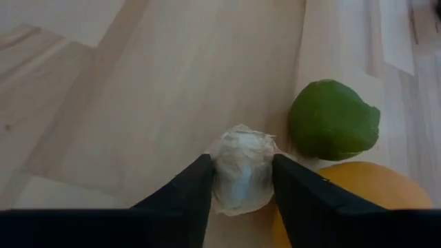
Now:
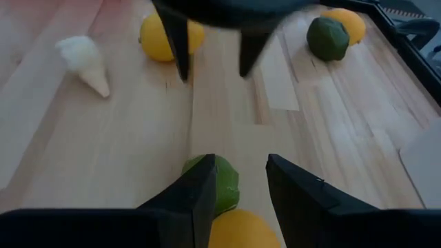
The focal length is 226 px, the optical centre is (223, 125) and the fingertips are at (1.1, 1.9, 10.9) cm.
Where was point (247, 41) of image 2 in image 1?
out of view
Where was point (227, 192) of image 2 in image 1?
[361, 129]
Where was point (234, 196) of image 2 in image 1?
[370, 139]
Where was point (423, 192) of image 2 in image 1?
out of view
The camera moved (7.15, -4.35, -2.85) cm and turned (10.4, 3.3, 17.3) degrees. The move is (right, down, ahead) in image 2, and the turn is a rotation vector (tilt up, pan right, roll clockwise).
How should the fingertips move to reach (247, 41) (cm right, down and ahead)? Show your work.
Same point in image 1: out of view, so can't triangulate
Estimated depth ~ 17.8 cm
Right of the camera = (x - centre x) * depth / focal length = (247 - 223) * 17.8 / 226 = 1.9 cm
Down from the camera = (y - centre y) * depth / focal length = (41 - 125) * 17.8 / 226 = -6.6 cm
Offset = (right, down, depth) - fingertips = (1.9, -6.6, 17.8) - (1.1, 1.9, 10.9) = (0.8, -8.5, 6.9) cm
Between the fingers? no
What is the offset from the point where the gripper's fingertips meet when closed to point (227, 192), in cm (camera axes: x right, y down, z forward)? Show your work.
Same point in image 1: (361, 129)
Lens distortion: small
Corrected for the turn = (361, 129) rotated by (-10.4, -3.3, -17.3) degrees = (345, 131)
Parallax in x = 345 - 227 = 118 px
Pixels from centre = 345 - 223 = 122 px
Depth = (focal length * move right - pixels from centre * move ahead) / parallax = (226 * 7.15 - 122 * (-2.85)) / 118 = (1615.9 - (-347.7)) / 118 = 1963.6 / 118 = 16.6 cm
Right of the camera = (x - centre x) * depth / focal length = (227 - 223) * 16.6 / 226 = 0.3 cm
Down from the camera = (y - centre y) * depth / focal length = (192 - 125) * 16.6 / 226 = 4.9 cm
Offset = (right, down, depth) - fingertips = (0.3, 4.9, 16.6) - (1.1, 1.9, 10.9) = (-0.8, 3.0, 5.7) cm
Between the fingers? no
